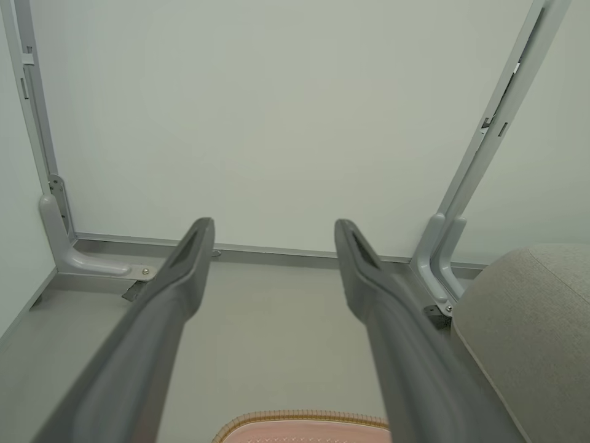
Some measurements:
- deeper object, the spot at pixel (201, 367) vs the spot at pixel (544, 399): the spot at pixel (201, 367)
- depth to the spot at pixel (233, 365): 58.0 cm
- the spot at pixel (244, 234) depth: 75.3 cm
- the spot at pixel (126, 127) distance from viewpoint: 56.9 cm
- estimated depth of the spot at pixel (191, 39): 51.0 cm
